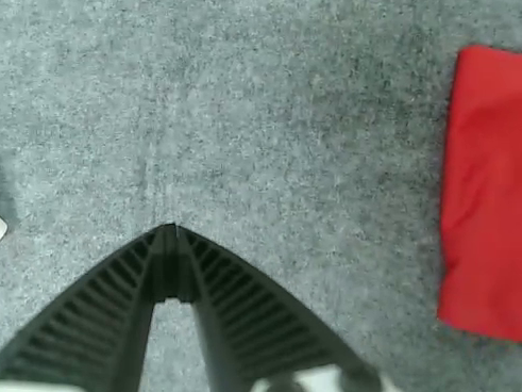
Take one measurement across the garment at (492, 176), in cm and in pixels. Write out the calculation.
True size ≈ 14.9 cm
Edges: (492, 49), (492, 336)
Size in the image = 336 - 49 = 287 px
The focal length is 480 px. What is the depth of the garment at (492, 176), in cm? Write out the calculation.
Depth = focal length · true size / size in the image = 480 · 14.9 / 287 = 24.9 cm
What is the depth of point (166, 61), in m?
0.28
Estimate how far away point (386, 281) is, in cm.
26.5
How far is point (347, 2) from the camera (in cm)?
27.0
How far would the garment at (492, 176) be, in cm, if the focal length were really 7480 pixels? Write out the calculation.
Depth = focal length · true size / size in the image = 7480 · 14.9 / 287 = 388.3 cm
